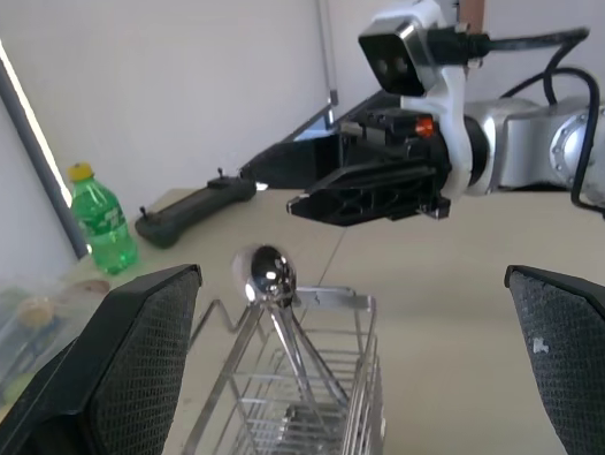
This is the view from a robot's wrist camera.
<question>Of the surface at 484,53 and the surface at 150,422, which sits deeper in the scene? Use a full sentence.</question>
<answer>Looking at the surface at 484,53 and the surface at 150,422, the one further back is the surface at 484,53.</answer>
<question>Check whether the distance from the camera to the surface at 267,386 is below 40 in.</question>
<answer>Yep</answer>
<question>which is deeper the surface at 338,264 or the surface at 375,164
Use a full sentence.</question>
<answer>Between the surface at 375,164 and the surface at 338,264, the one that lies farther from the camera is the surface at 338,264.</answer>
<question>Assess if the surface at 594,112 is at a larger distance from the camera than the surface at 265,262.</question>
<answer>Nope</answer>
